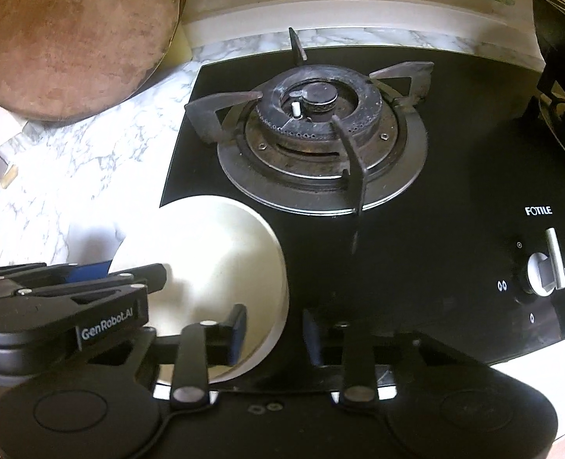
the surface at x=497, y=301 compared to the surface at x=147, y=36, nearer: The surface at x=497, y=301.
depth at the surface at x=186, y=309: 0.173 m.
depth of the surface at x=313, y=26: 0.399 m.
